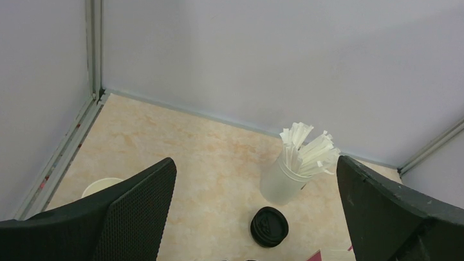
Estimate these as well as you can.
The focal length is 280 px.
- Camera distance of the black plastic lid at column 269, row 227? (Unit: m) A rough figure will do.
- 0.70 meters
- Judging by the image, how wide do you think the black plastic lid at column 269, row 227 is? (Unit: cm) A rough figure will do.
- 9 centimeters
